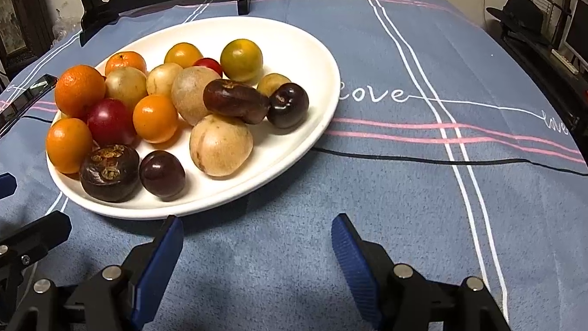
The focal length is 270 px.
Operator: To push the dark purple fruit at (162, 175) off the farther of the photo's left and right edges, which side of it do I poke, right or left?
Robot: left
Operator: Compared with the dark brown fruit at (232, 99), does the dark purple fruit at (162, 175) have more room between it and the photo's top edge?
Robot: yes
